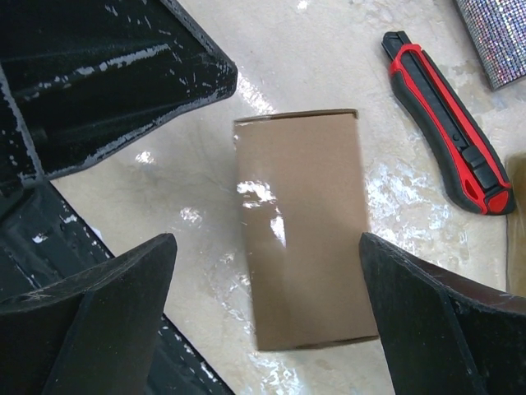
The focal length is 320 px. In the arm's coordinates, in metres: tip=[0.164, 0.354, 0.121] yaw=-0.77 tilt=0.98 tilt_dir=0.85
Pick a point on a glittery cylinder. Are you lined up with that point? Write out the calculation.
Glittery cylinder: pixel (496, 22)
Spot straight below the gripper: (267, 241)
Error right in the image ≈ 0.154 m
Error up in the image ≈ 0.150 m
Image right, in the arm's axes = (cos(yaw), sin(yaw)) = (cos(-0.77), sin(-0.77)) = (0.718, -0.696)
Image up, in the arm's axes = (-sin(yaw), cos(yaw)) = (0.696, 0.718)
Move = error right × image right + error up × image up = 0.154 × (0.718, -0.696) + 0.150 × (0.696, 0.718) = (0.215, 0.001) m
Target = tip + move = (0.164, 0.354) + (0.215, 0.001) = (0.379, 0.355) m
Distance to move = √(0.215² + 0.001²) = 0.215 m
Lined up (within 0.02 m)? 0.215 ≥ 0.02, so no
